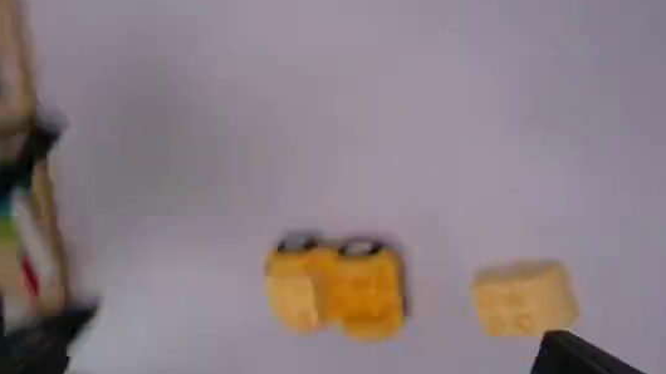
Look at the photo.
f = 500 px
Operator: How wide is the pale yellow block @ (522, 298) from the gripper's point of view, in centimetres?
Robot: 5.2
